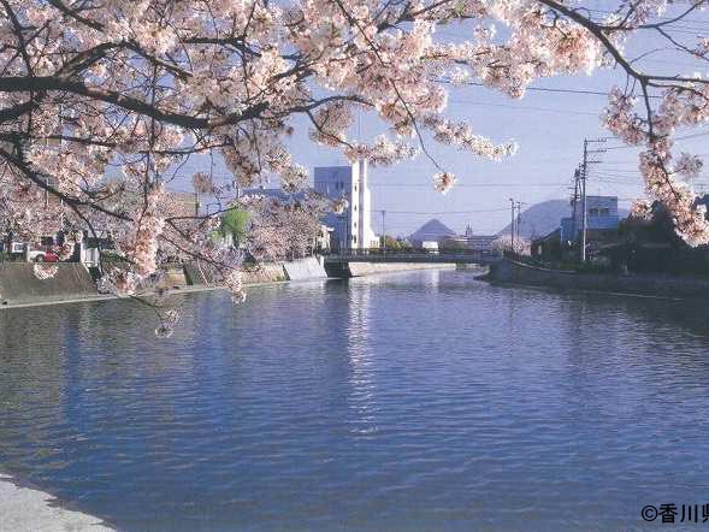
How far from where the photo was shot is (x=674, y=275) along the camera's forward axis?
195ft

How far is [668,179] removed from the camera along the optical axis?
580 cm

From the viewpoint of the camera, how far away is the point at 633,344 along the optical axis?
89.3 ft

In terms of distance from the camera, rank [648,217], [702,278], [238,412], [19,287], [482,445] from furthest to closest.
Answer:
[702,278], [19,287], [238,412], [482,445], [648,217]

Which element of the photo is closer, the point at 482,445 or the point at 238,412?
the point at 482,445

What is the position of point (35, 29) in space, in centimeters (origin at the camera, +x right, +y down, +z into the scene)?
(-313, -232, 763)

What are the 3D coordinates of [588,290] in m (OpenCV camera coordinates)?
(19.26, 2.04, 64.60)

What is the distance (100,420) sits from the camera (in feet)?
46.8

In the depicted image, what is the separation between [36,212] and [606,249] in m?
67.0

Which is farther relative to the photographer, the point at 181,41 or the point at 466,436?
the point at 466,436

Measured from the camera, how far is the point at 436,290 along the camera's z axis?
69.3 m

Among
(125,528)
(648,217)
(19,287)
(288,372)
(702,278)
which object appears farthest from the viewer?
(702,278)

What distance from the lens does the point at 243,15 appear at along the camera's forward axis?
6598 millimetres

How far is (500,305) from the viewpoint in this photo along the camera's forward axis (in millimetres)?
48234

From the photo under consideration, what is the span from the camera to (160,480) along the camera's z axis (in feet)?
35.3

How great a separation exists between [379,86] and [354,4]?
0.65m

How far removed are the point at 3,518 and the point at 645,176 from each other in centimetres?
667

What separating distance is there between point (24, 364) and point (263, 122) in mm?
16840

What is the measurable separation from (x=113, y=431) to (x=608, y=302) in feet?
139

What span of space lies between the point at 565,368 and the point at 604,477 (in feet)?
34.2

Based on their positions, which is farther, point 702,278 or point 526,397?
point 702,278

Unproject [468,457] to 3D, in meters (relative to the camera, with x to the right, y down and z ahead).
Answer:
(1.75, 2.94, 11.98)

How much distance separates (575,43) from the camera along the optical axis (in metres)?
5.92
